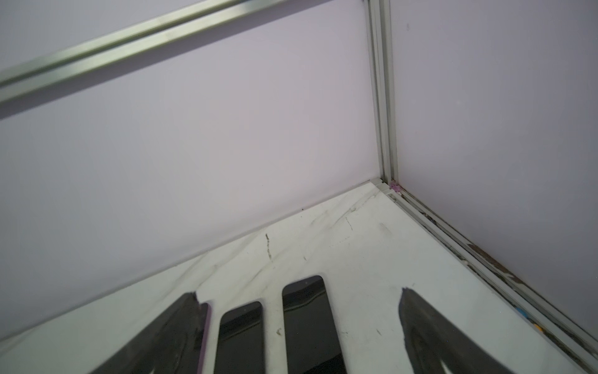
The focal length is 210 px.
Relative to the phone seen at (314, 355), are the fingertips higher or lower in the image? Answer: higher
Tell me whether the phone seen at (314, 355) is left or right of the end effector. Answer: right
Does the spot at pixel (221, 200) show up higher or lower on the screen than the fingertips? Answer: higher
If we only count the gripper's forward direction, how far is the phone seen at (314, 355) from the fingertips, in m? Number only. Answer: 0.085
